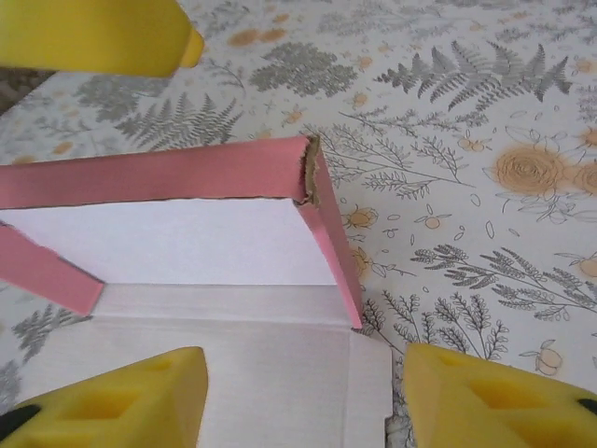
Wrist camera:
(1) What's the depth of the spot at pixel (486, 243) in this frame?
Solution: 0.226 m
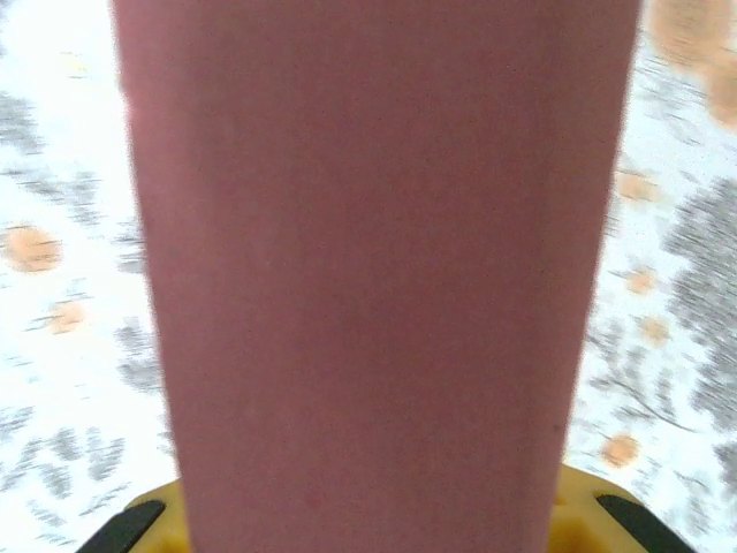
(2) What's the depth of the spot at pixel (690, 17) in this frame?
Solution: 0.200 m
